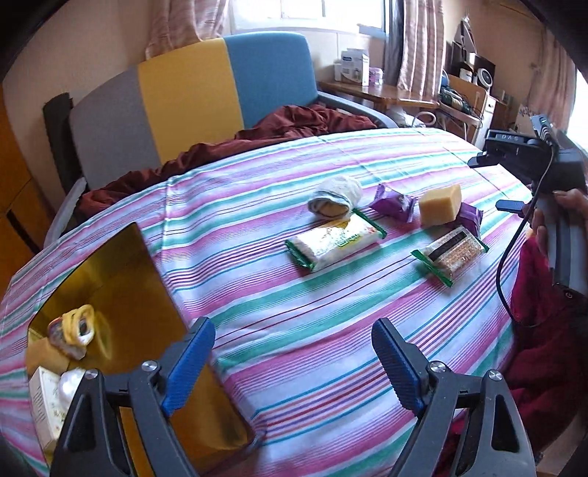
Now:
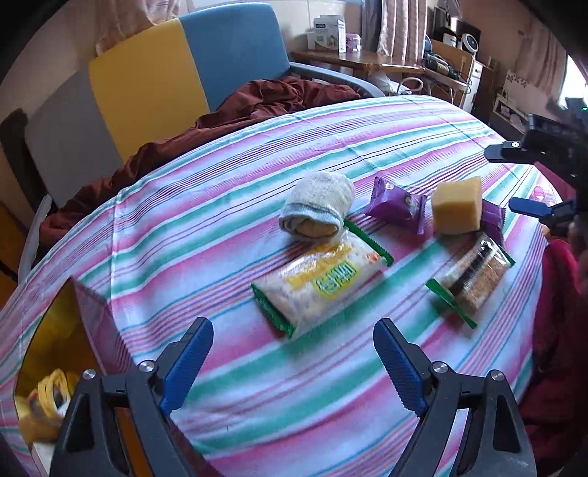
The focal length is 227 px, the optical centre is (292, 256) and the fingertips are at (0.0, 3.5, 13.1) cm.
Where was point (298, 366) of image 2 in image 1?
[314, 296]
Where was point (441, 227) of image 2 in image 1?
[426, 220]
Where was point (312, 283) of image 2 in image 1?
[328, 239]
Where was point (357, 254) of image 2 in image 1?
[361, 227]
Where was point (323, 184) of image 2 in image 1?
[340, 182]
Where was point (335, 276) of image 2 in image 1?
[344, 236]
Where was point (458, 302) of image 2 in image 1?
[436, 265]
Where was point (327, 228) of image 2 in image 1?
[341, 208]
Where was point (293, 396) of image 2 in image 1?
[309, 316]
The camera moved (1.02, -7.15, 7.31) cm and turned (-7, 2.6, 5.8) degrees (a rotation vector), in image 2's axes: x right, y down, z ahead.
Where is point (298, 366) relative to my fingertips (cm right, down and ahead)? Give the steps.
Same point in image 1: (314, 296)
Lens distortion: too large to triangulate
Depth ≈ 15.4 cm
Right of the camera ≈ 0.5 cm
Down from the camera ≈ 8.2 cm
Offset = (right, down, depth) − fingertips = (0.5, 8.2, 15.4) − (0.0, 3.5, 13.1) = (0.5, 4.7, 2.3) cm
Would closing now pinch that exact spot? no
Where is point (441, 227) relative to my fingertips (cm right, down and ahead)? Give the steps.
Same point in image 1: (426, 220)
Lens distortion: too large to triangulate
Depth ≈ 19.8 cm
Right of the camera ≈ 15.6 cm
Down from the camera ≈ -3.1 cm
Offset = (right, down, depth) − fingertips = (15.6, -3.1, 19.8) − (0.0, 3.5, 13.1) = (15.6, -6.6, 6.7) cm
Would closing now pinch that exact spot? no
